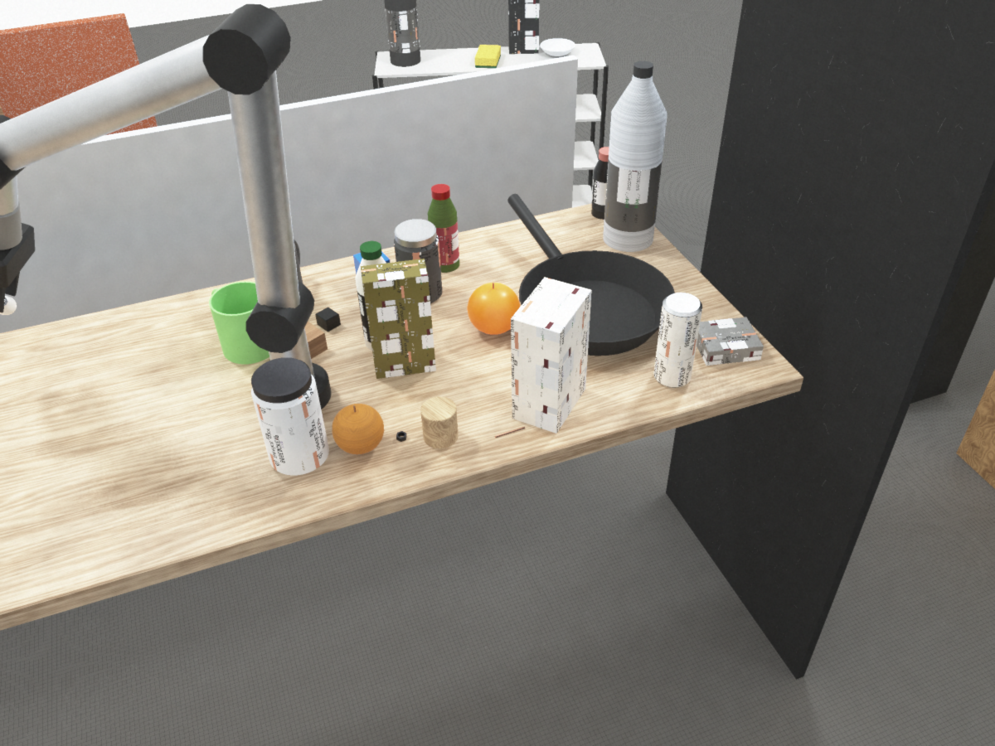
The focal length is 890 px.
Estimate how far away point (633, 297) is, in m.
1.423
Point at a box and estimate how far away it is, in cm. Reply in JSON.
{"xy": [728, 341], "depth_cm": 129.6}
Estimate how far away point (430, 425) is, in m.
1.155
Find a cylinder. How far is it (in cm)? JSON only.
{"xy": [439, 422], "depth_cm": 114.8}
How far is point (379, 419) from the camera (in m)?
1.157
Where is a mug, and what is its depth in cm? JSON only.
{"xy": [235, 324], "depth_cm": 127.3}
